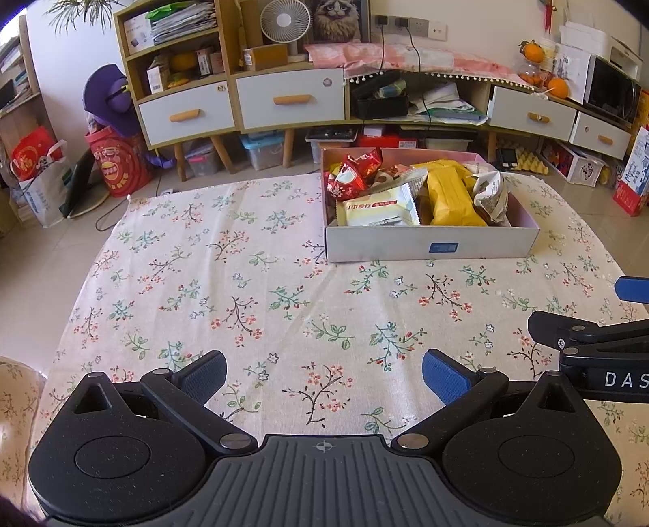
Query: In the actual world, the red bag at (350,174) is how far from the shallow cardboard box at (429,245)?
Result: Approximately 11.5 centimeters.
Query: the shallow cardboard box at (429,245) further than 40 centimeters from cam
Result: No.
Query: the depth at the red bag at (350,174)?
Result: Looks like 31.9 centimeters.
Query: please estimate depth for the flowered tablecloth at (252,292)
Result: It's about 30.6 centimeters away.
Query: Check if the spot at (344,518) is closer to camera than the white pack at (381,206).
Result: Yes.
